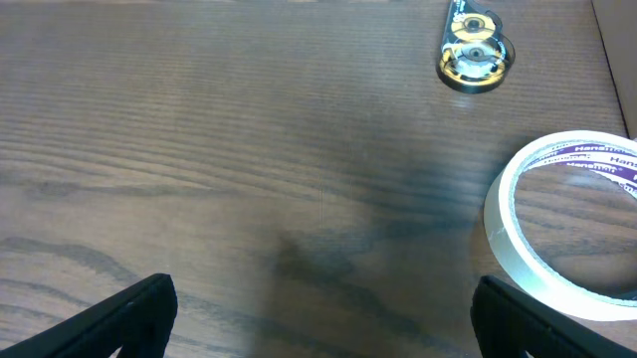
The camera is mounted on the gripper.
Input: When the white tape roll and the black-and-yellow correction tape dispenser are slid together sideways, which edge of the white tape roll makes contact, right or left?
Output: left
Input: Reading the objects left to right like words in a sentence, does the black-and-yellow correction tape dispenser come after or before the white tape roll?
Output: before
